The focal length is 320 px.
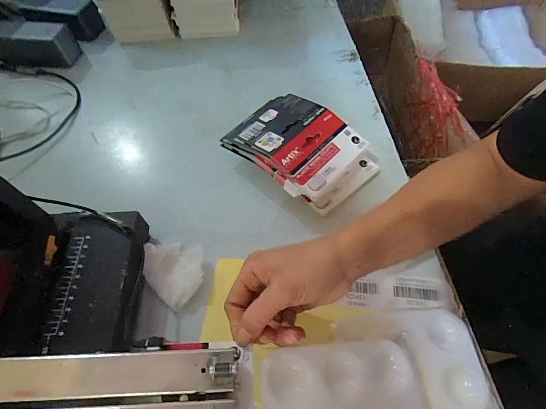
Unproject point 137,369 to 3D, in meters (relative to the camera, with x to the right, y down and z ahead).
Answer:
(-0.089, 0.108, 0.206)

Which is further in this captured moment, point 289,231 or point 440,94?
point 440,94

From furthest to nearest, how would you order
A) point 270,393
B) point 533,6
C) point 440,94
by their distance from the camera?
1. point 533,6
2. point 440,94
3. point 270,393

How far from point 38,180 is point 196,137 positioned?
0.21 meters

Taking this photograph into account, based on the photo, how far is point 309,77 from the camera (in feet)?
1.61

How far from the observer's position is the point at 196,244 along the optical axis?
1.160ft

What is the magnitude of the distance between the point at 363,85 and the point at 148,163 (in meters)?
0.34

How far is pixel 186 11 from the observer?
1.751 feet

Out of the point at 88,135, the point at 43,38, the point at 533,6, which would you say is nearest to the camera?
the point at 88,135

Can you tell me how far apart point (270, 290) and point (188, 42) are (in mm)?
504

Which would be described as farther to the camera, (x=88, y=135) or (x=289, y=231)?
(x=88, y=135)

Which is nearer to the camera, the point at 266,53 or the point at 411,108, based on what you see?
the point at 266,53

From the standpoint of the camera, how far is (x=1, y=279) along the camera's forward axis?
257mm

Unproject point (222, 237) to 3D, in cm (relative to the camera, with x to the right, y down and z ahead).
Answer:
(-5.8, 3.8, 36.0)

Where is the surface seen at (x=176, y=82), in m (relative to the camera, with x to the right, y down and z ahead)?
(-0.156, -0.198, 0.511)

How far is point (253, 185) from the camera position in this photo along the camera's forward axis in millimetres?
397

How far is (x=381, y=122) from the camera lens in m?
0.45

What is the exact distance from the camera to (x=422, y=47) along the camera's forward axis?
900 mm

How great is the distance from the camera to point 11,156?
0.43 meters

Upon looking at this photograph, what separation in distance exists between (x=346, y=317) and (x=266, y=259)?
0.354ft

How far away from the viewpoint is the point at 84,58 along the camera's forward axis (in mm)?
555

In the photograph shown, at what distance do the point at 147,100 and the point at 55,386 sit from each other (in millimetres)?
398

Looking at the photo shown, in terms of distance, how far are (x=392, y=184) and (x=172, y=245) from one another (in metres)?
0.27
